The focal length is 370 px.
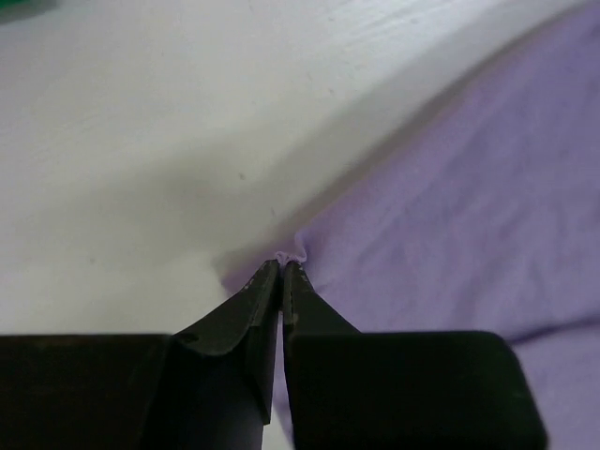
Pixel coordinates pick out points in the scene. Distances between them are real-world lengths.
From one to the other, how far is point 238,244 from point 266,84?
8.2cm

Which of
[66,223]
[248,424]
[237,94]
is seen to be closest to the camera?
[248,424]

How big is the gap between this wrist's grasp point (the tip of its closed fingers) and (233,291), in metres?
0.068

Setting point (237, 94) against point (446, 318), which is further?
point (446, 318)

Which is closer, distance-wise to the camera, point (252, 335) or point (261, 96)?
point (252, 335)

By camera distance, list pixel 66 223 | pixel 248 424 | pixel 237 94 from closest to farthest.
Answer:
1. pixel 248 424
2. pixel 237 94
3. pixel 66 223

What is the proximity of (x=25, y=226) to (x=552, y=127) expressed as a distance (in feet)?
0.903

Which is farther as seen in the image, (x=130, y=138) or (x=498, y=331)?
(x=498, y=331)

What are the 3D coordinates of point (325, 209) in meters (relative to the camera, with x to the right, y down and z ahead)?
(0.017, -0.011, 0.186)

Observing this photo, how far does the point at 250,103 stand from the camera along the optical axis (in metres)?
0.174

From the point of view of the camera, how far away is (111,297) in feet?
0.692

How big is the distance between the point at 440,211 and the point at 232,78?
0.122 m

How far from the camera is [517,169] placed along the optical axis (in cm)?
18.0

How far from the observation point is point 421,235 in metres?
0.192

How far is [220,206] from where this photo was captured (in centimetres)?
19.1

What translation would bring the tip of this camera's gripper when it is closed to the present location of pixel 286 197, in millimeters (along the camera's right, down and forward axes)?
(1, -34, 39)

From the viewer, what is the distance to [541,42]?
16.1cm

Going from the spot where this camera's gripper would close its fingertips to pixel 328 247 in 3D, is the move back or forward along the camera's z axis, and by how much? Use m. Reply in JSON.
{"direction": "forward", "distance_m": 0.037}

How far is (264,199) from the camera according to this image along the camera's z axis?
189mm

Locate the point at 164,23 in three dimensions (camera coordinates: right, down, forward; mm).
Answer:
(-58, -93, 163)

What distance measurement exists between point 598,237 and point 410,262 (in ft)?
0.328

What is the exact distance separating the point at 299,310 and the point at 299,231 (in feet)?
0.316

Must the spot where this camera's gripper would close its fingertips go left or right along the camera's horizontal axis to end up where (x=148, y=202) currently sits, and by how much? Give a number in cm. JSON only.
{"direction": "left", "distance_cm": 7.1}

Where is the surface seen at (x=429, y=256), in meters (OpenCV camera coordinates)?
(0.073, 0.014, 0.195)

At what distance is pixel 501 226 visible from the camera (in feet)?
0.622

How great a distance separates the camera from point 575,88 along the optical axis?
0.167 metres

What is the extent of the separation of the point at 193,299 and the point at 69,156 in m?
0.099
